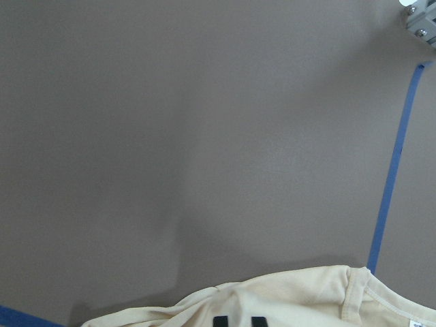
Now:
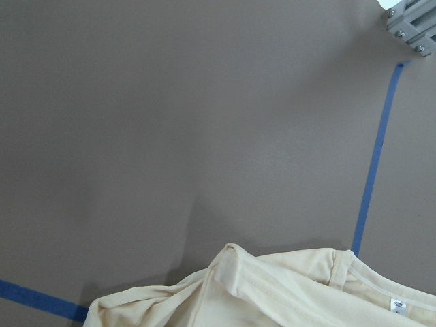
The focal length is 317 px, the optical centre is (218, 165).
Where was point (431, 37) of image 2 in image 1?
out of view
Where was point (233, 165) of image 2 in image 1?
[238, 173]
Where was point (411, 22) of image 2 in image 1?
[433, 20]
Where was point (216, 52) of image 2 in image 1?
[222, 52]
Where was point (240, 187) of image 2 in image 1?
[246, 197]
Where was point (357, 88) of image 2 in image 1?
[374, 90]
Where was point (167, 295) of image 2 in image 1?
[165, 317]
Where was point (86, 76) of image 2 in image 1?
[80, 77]
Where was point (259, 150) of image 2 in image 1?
[267, 157]
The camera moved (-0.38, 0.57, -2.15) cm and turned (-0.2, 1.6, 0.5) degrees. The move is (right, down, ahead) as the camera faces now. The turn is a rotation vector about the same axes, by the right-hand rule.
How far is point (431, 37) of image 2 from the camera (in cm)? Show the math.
Match in image 1: out of view, so can't triangulate
Estimated depth ≈ 35.8 cm
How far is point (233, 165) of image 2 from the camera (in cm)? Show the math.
Match in image 1: (238, 173)
Lens distortion: small
Without the rotation = (238, 173) rotated by (0.2, -1.6, -0.5) degrees = (229, 172)
Parallax in y = 172 − 165 = 7 px, too small to triangulate
Estimated depth ≈ 27.3 cm
